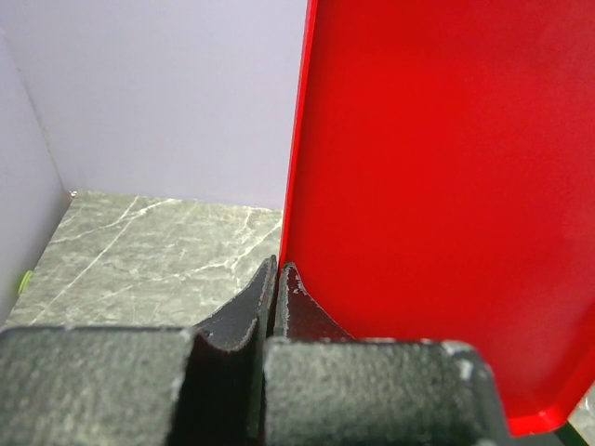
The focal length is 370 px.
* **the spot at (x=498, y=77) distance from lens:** 13.3 cm
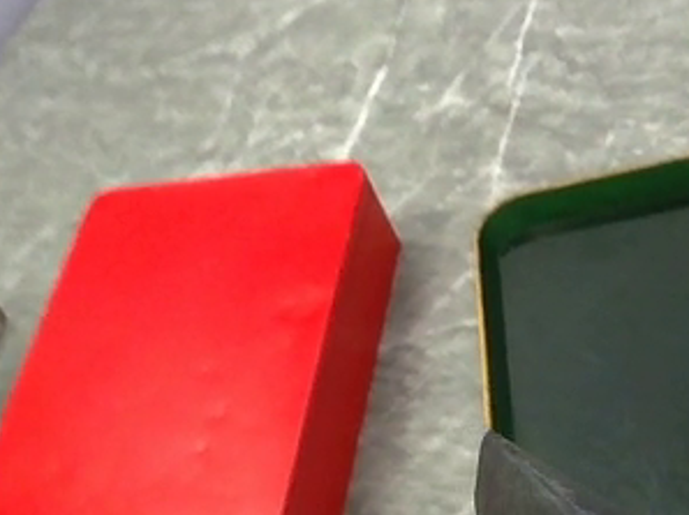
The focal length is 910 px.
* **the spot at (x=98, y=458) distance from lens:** 46.7 cm
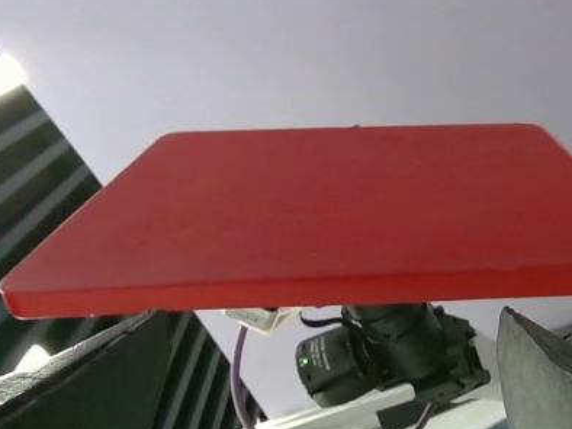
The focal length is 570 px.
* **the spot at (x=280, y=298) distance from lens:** 19.0 cm
